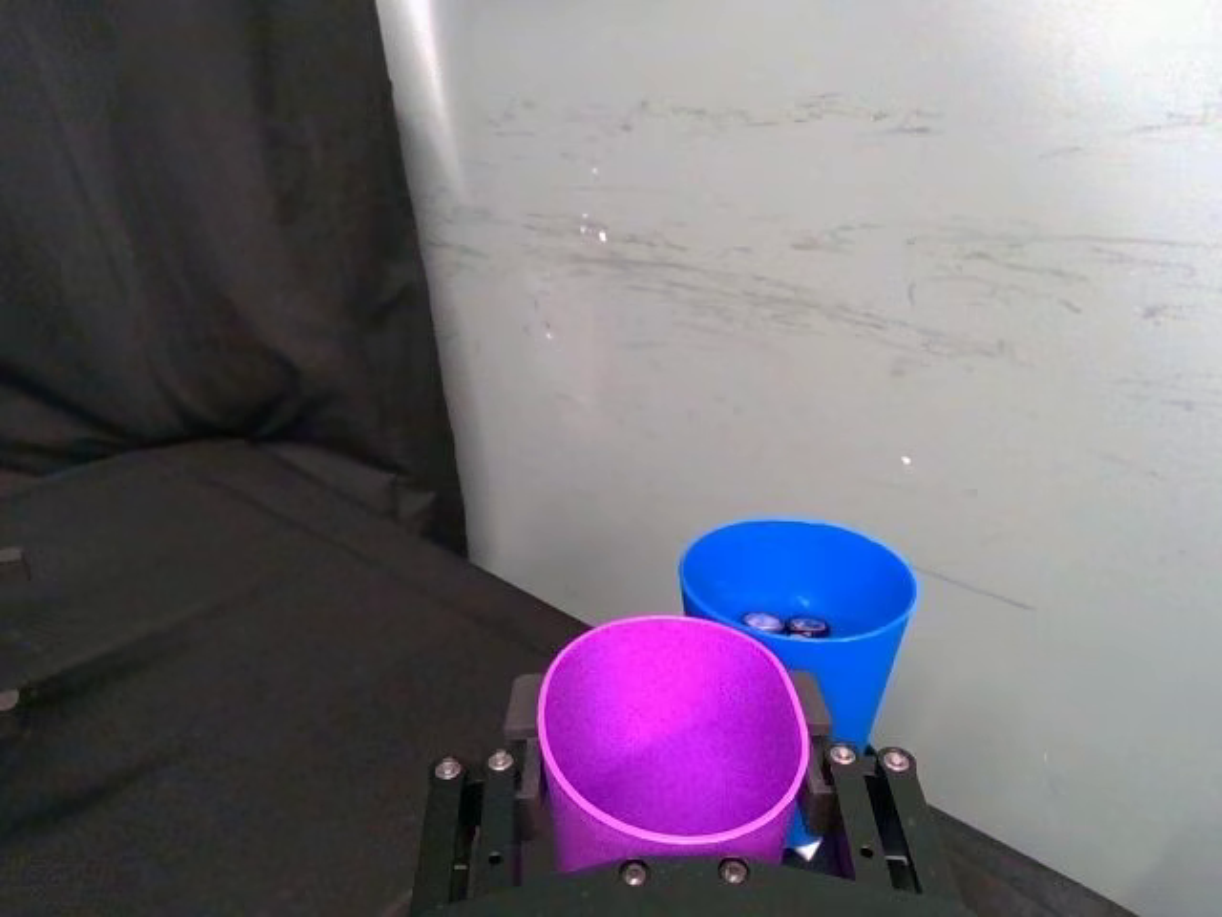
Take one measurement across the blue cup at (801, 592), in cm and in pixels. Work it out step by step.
Physical size ≈ 6.3 cm
Opposite edges: (724, 527), (890, 667)
Apparent size = √((890 - 724)² + (667 - 527)²) = 217 px
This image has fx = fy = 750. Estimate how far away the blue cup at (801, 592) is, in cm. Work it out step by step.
Distance = focal length · physical size / apparent size = 750 · 6.3 / 217 = 21.8 cm
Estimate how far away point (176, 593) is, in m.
0.512
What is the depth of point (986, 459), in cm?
53.8
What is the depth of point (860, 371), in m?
0.583
